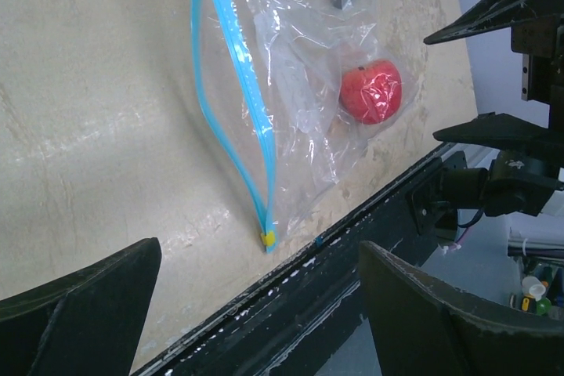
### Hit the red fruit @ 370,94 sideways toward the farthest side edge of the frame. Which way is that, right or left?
left

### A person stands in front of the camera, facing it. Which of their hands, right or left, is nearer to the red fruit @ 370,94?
left

